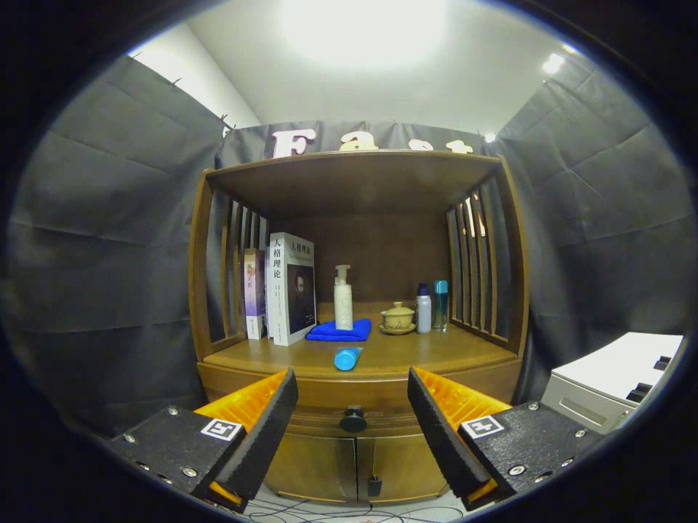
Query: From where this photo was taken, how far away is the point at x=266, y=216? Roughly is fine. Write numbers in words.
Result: Sixty-six centimetres.
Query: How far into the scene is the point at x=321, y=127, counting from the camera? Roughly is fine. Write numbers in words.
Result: One hundred twenty-nine centimetres.
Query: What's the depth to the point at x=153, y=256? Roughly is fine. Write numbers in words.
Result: Seventy-four centimetres.
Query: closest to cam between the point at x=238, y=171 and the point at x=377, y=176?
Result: The point at x=238, y=171.
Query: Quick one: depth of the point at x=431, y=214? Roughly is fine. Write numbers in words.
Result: Sixty-seven centimetres.
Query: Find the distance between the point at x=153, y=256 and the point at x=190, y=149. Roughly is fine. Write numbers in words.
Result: Seventy-two centimetres.
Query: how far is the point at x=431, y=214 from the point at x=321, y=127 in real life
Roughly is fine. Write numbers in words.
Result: One hundred eleven centimetres.
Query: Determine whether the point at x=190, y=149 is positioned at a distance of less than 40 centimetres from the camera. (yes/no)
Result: No.
